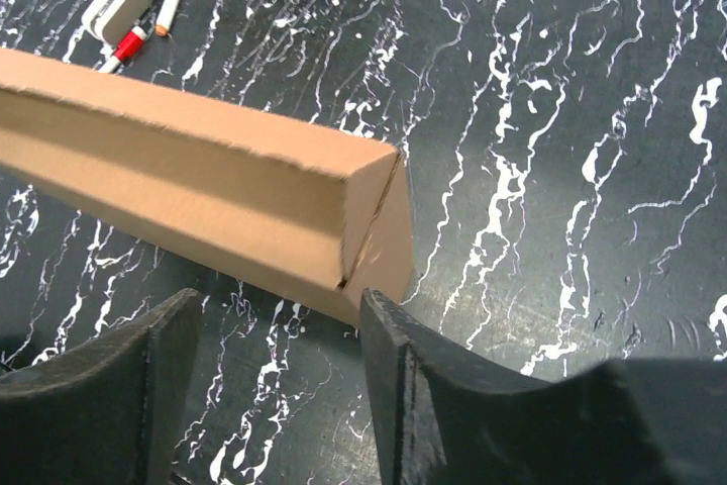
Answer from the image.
From the lens, the box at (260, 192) is about seven inches away.
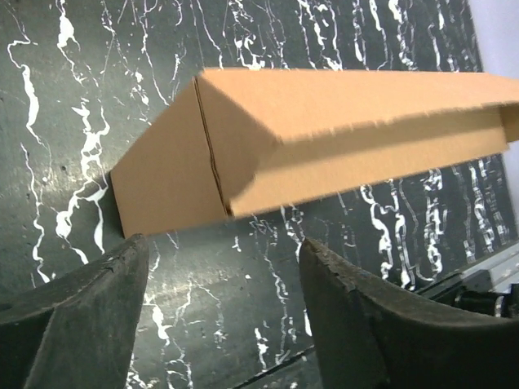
From the lens, the box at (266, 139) is about five inches away.
